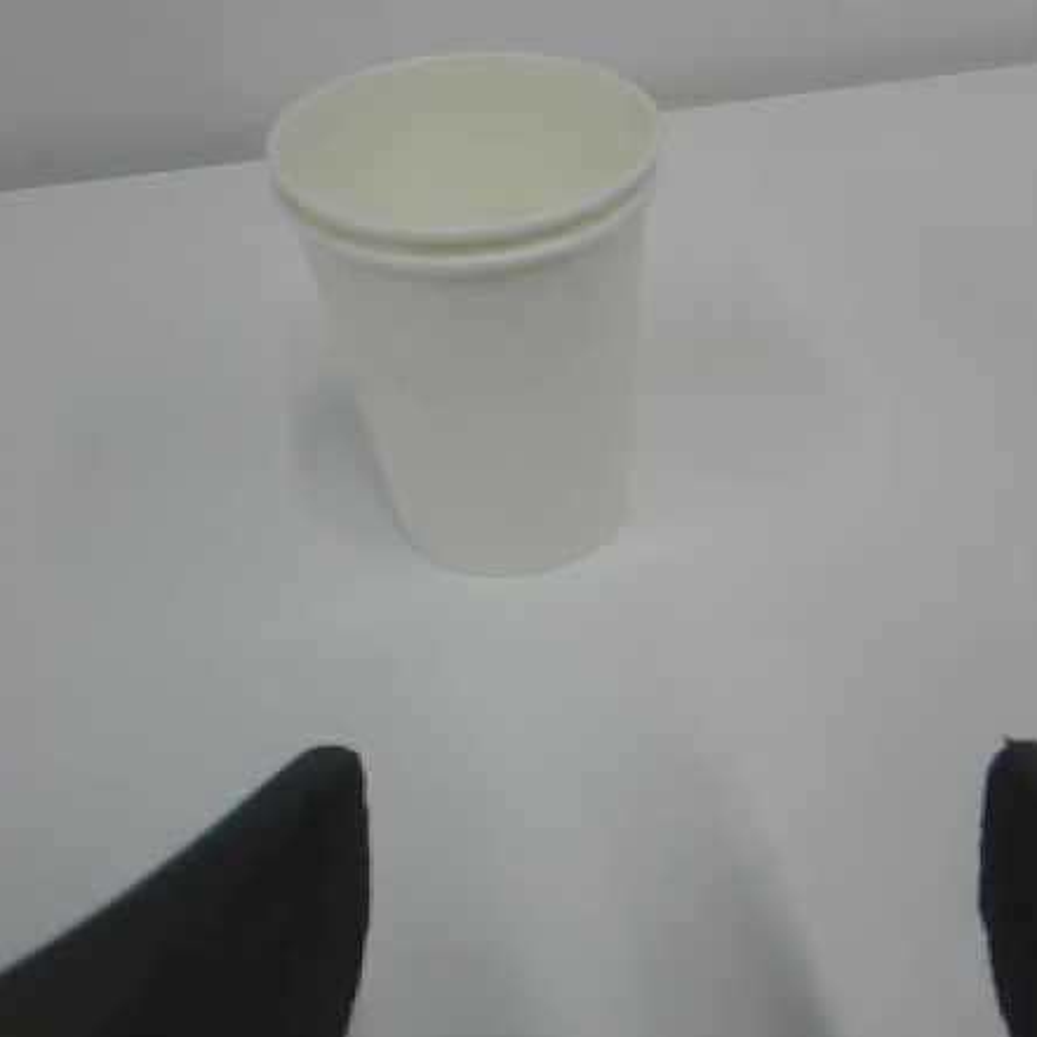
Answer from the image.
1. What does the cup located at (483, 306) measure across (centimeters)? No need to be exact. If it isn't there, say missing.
6 cm.
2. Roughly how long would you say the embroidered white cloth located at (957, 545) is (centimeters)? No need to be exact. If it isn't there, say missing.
missing
